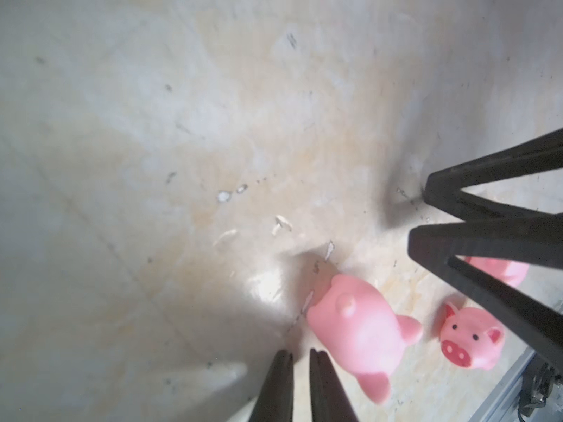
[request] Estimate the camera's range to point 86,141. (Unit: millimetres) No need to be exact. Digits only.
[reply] 57
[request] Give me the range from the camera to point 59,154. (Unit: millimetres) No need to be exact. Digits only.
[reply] 55
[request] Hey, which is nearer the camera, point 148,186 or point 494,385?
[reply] point 148,186
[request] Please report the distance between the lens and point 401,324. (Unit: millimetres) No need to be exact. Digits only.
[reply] 85
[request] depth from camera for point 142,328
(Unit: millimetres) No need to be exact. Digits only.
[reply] 67
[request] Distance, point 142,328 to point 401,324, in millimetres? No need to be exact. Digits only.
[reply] 86
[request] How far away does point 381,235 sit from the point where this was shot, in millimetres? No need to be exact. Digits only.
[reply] 110
